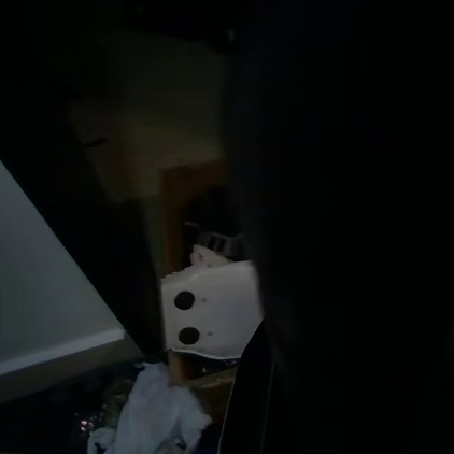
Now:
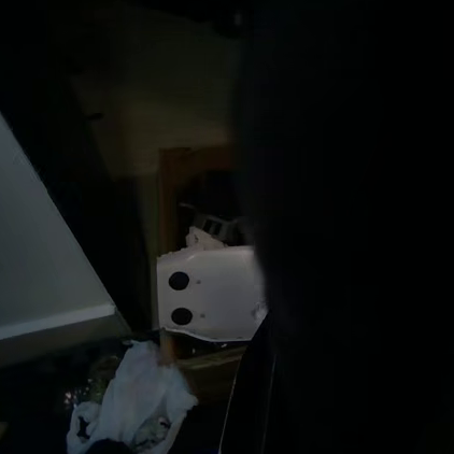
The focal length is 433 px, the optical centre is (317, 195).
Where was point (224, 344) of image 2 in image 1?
[233, 361]
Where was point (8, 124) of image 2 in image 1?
[0, 159]
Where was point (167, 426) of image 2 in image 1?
[182, 447]
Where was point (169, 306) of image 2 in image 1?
[176, 326]
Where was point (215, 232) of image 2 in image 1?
[219, 249]
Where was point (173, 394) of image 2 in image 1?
[187, 414]
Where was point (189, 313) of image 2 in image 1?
[196, 332]
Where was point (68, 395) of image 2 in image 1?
[84, 422]
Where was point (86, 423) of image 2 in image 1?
[103, 449]
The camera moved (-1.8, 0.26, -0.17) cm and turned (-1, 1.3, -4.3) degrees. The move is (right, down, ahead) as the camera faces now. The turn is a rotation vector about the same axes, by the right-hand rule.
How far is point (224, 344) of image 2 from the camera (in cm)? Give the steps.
In image 1: (233, 361)
Lens distortion: small
Without the rotation = (233, 361) rotated by (1, -1.3, 4.3) degrees = (211, 346)
Parallax in x = 211 − 224 = -13 px
Pixels from centre = 211 − 317 = -106 px
Depth = (focal length × move right − pixels from centre × move ahead) ÷ parallax = (433 × (-1.8) − (-106) × (-0.17)) ÷ (-13) = (-779.4 − 18.02) ÷ (-13) = -797.42 ÷ (-13) = 61.3 cm
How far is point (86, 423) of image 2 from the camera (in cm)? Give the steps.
In image 1: (103, 449)
Lens distortion: small
Without the rotation = (103, 449) rotated by (1, -1.3, 4.3) degrees = (74, 425)
Parallax in x = 74 − 86 = -12 px
Pixels from centre = 74 − 317 = -243 px
Depth = (focal length × move right − pixels from centre × move ahead) ÷ parallax = (433 × (-1.8) − (-243) × (-0.17)) ÷ (-12) = (-779.4 − 41.31) ÷ (-12) = -820.71 ÷ (-12) = 68.4 cm
